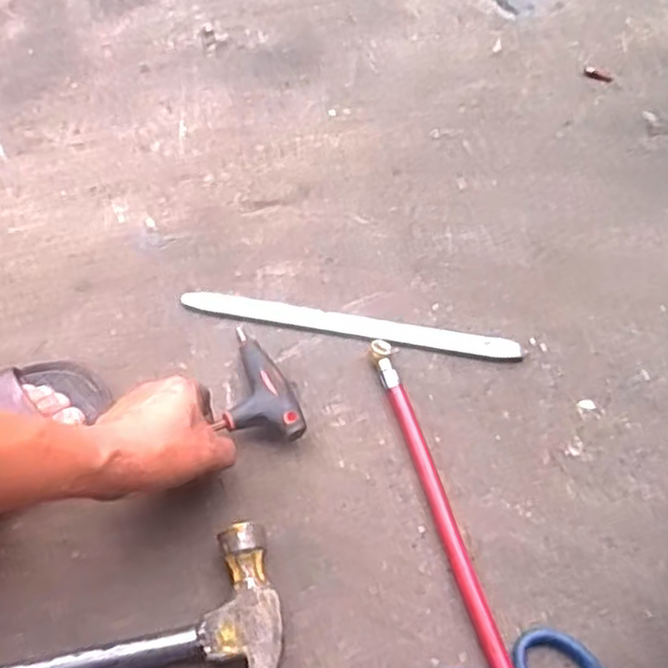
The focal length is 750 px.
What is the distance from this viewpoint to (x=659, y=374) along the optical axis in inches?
24.79

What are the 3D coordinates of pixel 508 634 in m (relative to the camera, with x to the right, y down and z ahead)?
(0.124, 0.213, 0.531)

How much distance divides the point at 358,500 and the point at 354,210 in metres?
0.269

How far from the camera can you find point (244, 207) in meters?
0.690

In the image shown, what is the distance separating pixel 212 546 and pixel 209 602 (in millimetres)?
38

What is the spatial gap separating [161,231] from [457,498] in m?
0.344

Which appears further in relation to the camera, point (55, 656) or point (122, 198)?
point (122, 198)

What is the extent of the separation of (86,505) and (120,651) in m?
0.111

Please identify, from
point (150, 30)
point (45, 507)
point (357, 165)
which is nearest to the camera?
point (45, 507)

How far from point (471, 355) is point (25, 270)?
1.272ft

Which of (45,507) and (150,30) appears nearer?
(45,507)

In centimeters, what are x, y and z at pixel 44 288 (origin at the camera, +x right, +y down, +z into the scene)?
(-24.5, -3.9, 63.9)

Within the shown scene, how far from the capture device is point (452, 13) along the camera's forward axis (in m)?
0.824

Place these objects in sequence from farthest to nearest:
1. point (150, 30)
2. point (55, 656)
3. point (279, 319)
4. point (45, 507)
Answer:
point (150, 30), point (279, 319), point (45, 507), point (55, 656)

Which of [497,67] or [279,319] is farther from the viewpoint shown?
[497,67]

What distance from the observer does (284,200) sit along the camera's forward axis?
0.695 meters

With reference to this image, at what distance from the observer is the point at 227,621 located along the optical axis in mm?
498

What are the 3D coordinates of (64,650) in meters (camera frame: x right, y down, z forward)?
(-0.181, 0.213, 0.511)

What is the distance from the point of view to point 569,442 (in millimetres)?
600

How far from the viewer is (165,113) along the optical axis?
0.739 meters

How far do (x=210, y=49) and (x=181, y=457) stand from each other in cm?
48.0

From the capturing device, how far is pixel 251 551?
20.42 inches

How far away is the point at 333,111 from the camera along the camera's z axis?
747 mm
